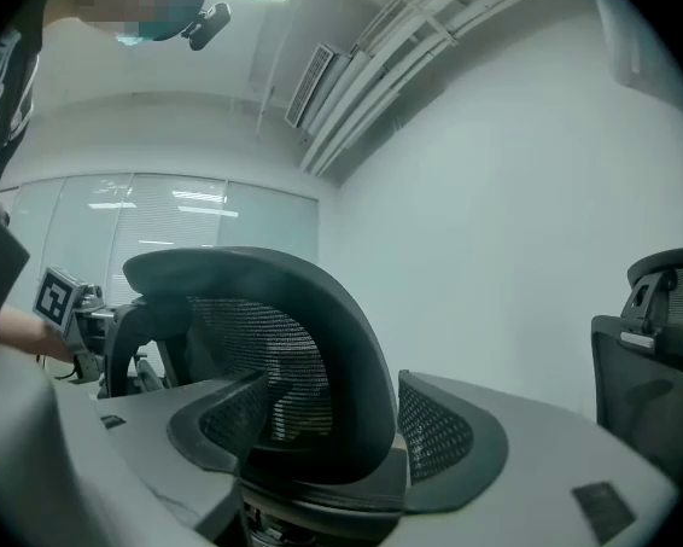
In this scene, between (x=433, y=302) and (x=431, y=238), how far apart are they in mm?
427

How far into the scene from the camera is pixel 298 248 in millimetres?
1984

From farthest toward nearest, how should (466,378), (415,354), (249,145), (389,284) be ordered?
1. (249,145)
2. (389,284)
3. (415,354)
4. (466,378)

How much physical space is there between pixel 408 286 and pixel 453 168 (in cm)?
87.5

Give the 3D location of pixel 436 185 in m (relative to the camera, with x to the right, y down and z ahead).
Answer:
(0.662, -0.615, 1.138)

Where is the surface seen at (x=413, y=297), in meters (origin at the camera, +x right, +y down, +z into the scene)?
(0.516, 0.170, 1.260)

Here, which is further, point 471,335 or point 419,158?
point 419,158

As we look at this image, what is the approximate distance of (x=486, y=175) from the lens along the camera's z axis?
32.88 inches

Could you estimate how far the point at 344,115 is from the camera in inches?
56.19

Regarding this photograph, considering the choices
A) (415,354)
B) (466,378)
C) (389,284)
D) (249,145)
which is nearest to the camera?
(466,378)

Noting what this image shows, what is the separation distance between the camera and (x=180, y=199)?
1366 mm

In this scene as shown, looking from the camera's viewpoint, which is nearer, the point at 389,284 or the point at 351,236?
the point at 389,284

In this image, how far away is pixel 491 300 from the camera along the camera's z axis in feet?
2.656

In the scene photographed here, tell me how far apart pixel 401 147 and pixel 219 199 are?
181.9cm

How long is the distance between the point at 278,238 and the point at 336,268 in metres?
0.757

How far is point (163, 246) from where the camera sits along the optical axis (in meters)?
1.259

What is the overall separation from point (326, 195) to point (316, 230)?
51.6 centimetres

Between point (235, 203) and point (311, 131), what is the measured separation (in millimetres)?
1097

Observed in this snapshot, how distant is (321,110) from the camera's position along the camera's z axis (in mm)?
1389

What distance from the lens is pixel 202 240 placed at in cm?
146.4

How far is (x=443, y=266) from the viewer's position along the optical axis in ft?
3.546

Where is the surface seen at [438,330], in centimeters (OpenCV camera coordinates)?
(62.0, 35.5, 105.9)

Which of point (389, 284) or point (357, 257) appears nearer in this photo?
point (389, 284)
